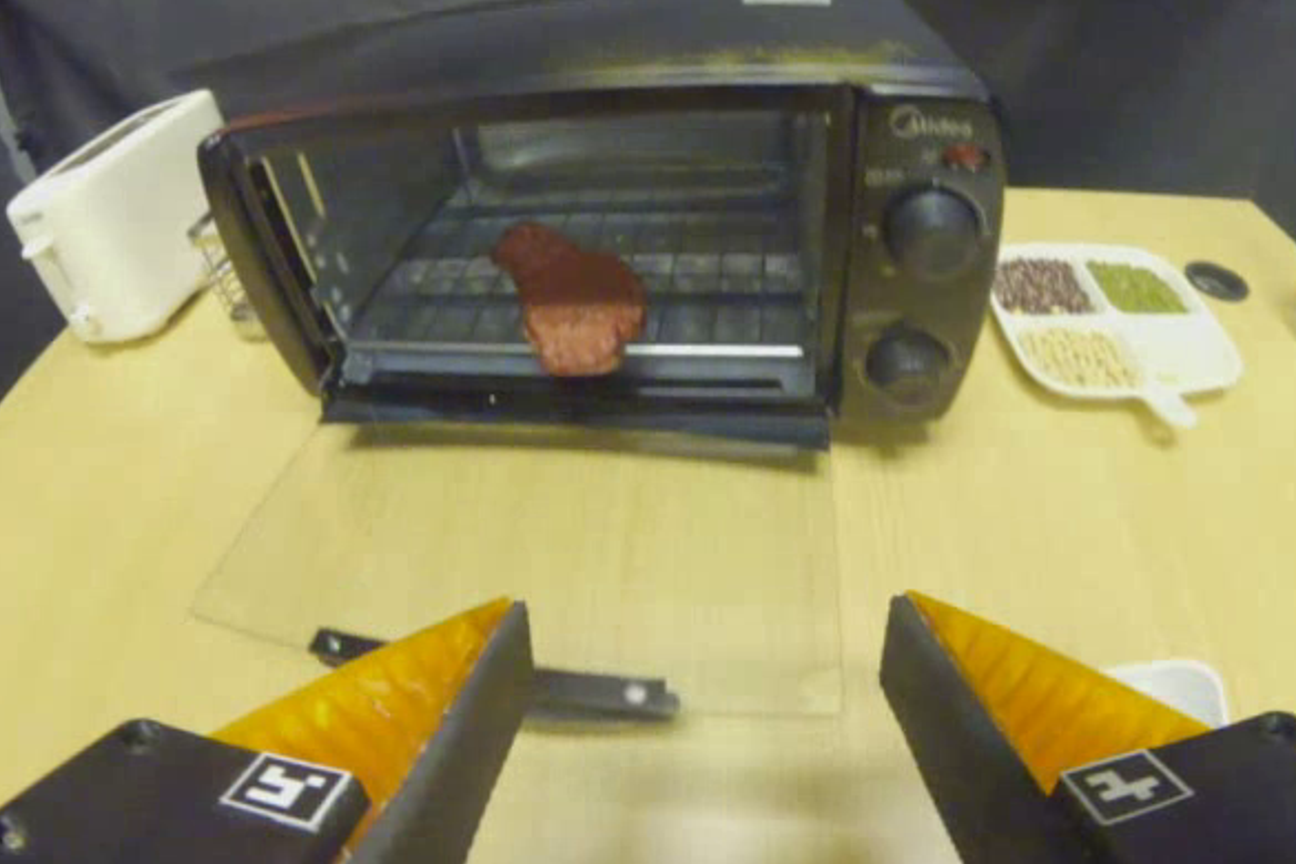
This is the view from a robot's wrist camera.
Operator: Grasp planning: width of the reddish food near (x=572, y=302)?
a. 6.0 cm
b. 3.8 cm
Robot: a. 6.0 cm
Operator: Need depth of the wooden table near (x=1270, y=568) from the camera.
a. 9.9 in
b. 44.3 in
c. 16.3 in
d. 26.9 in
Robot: a. 9.9 in
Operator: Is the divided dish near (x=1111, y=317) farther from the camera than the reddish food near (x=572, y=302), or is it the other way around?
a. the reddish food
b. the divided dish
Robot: b. the divided dish
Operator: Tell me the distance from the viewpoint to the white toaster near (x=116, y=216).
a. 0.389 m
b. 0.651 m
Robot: a. 0.389 m
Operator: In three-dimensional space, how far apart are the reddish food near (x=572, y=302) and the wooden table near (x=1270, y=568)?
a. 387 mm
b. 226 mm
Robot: a. 387 mm
